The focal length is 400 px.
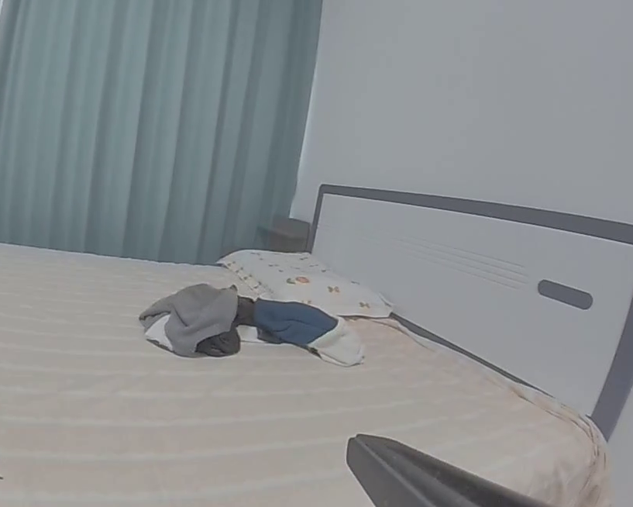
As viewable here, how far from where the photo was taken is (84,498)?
34.7 cm

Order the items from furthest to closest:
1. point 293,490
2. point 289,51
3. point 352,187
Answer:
point 289,51
point 352,187
point 293,490

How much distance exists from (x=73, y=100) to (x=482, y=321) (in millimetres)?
1838

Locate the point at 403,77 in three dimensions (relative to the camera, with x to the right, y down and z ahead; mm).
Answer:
(374, -676, 1590)

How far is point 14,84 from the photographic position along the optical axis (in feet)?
4.528

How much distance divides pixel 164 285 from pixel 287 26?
1598 mm

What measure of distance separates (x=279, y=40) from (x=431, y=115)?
1054 millimetres

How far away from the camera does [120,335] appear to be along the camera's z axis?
2.585 feet

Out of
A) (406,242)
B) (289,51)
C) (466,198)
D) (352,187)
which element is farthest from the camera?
(289,51)

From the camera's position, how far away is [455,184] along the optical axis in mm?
1347

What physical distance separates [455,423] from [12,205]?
1.877 m

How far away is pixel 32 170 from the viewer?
1498mm

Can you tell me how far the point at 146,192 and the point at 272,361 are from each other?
4.249 feet

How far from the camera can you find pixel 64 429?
44.1cm

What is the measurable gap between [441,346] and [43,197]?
1.732m

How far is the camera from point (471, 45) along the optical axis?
4.262 feet

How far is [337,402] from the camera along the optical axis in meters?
0.775

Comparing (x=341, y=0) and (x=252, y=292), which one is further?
(x=341, y=0)

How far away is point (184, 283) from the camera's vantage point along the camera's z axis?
1.367 metres

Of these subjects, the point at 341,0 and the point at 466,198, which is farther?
the point at 341,0

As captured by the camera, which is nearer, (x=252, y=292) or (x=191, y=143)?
(x=252, y=292)

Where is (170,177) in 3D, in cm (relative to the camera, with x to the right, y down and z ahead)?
(-69.7, -37.6, 186.3)

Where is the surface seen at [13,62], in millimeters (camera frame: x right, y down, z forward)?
(-1306, -911, 1358)
